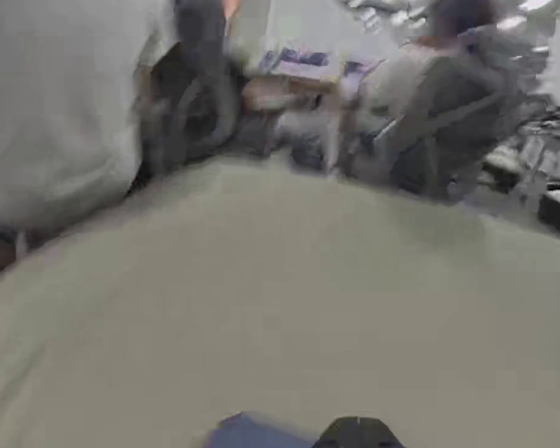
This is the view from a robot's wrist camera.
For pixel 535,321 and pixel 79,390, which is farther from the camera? That's pixel 535,321.
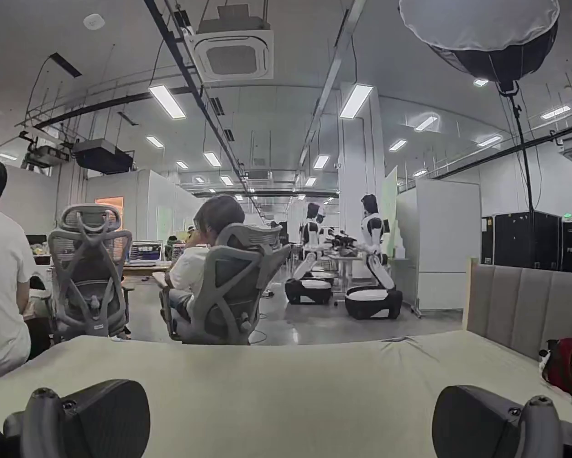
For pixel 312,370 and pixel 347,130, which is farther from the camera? That's pixel 347,130.
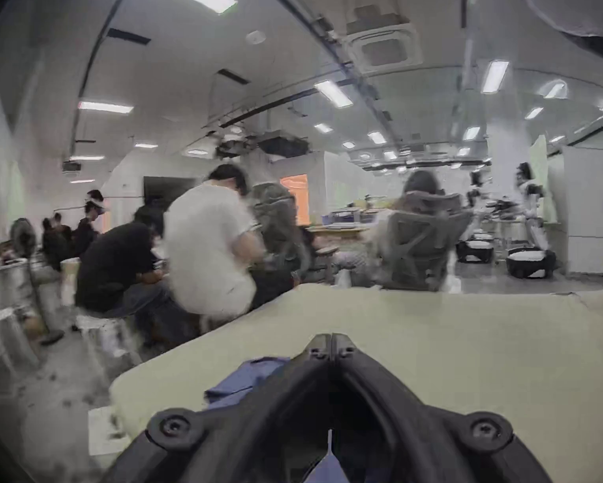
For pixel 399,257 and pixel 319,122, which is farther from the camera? That's pixel 319,122.
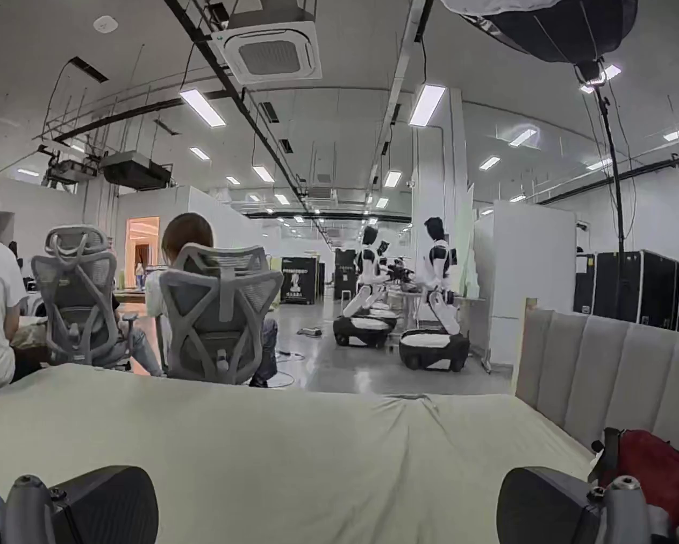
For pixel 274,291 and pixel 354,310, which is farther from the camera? That's pixel 354,310.
